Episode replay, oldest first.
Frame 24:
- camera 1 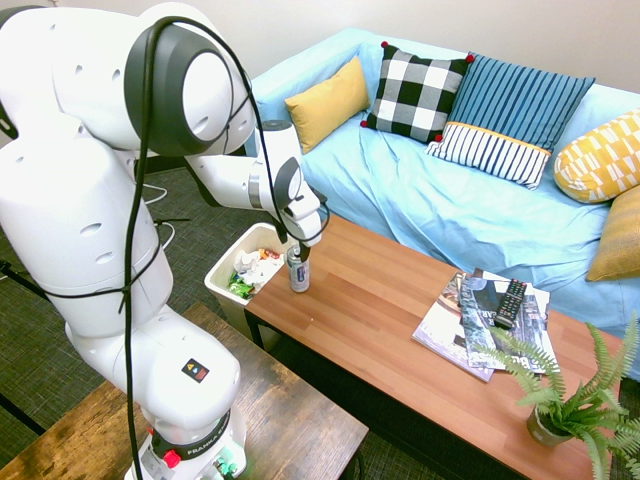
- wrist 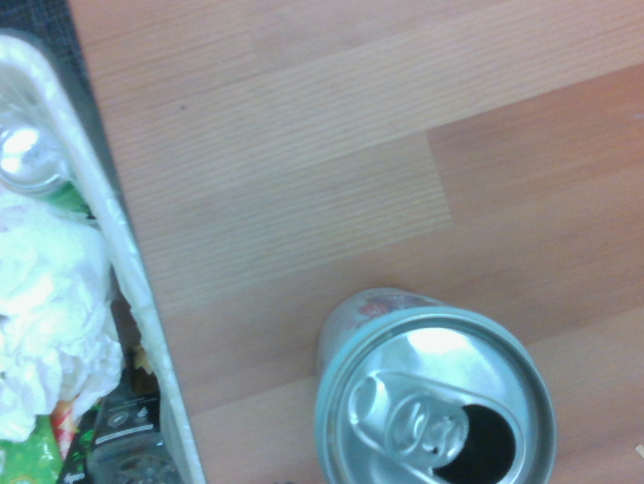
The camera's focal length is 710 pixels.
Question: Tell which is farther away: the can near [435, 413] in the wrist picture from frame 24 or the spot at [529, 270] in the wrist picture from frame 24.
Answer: The spot at [529, 270] in the wrist picture from frame 24.

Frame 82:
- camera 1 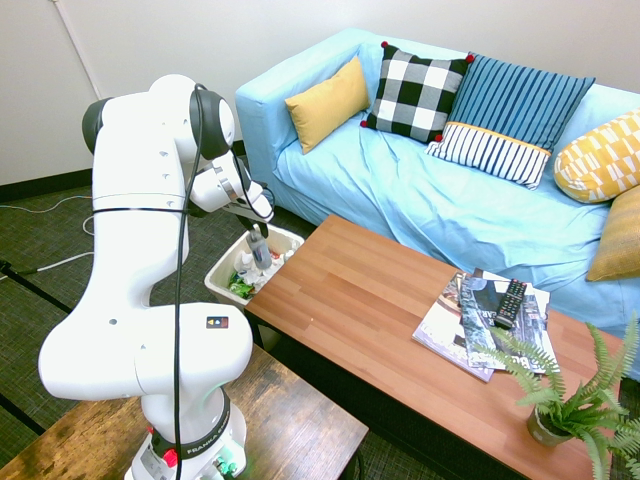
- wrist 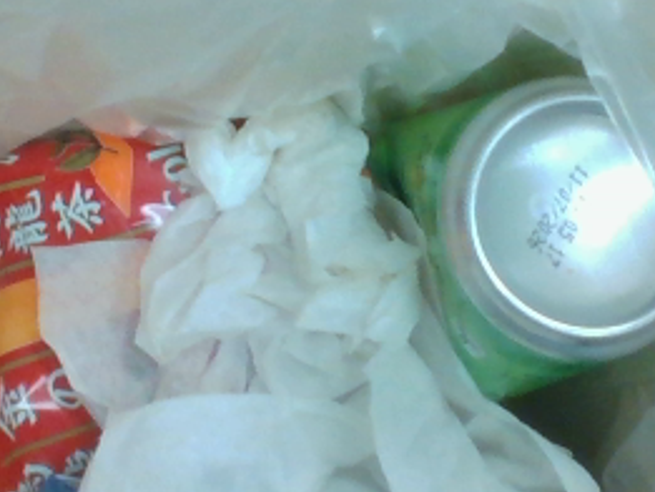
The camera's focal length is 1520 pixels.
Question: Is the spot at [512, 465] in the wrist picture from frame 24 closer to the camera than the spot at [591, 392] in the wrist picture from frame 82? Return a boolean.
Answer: True

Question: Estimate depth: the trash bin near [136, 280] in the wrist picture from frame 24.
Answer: About 35.8 cm.

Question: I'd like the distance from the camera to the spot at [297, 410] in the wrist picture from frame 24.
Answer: About 30.8 cm.

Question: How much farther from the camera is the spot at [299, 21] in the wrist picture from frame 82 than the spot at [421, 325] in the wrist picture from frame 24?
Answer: 12.6 cm.

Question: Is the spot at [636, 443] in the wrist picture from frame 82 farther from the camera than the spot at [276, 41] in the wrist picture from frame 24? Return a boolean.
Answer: True

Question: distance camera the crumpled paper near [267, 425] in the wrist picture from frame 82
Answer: About 34.6 cm.

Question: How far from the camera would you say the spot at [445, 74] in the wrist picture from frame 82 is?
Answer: About 33.0 cm.

